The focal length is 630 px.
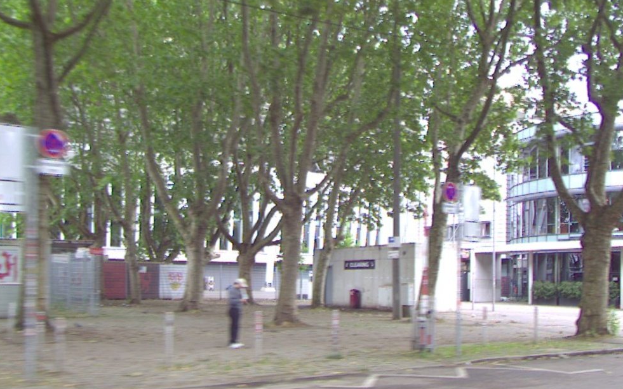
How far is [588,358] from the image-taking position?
13.2 meters

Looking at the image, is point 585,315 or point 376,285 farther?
point 376,285

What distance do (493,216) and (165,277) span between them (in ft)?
115

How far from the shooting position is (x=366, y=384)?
9287mm

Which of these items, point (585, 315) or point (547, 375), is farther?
point (585, 315)

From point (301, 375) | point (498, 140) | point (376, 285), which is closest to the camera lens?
point (301, 375)

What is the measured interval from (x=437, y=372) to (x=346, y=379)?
6.01 feet

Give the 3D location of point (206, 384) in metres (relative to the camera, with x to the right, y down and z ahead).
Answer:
(-1.58, 2.75, 9.09)

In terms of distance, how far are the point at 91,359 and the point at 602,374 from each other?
8.97 metres

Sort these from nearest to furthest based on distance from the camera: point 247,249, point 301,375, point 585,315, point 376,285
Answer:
1. point 301,375
2. point 585,315
3. point 376,285
4. point 247,249

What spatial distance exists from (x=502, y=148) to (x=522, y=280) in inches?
1334

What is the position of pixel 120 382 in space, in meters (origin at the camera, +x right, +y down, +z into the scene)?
(-2.93, 2.75, 9.13)

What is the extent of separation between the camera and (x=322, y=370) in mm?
10576

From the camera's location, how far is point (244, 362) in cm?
1138

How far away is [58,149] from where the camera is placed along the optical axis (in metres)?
9.42

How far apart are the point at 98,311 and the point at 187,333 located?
26.9ft

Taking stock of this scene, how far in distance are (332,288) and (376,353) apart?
2446cm

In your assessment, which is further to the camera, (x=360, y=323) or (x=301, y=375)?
(x=360, y=323)

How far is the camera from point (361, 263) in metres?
35.4

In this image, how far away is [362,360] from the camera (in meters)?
12.2

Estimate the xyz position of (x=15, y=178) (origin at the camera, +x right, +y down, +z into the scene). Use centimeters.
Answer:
(-436, -24, 899)

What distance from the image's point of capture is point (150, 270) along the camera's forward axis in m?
44.2

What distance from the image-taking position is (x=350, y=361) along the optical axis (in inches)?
471
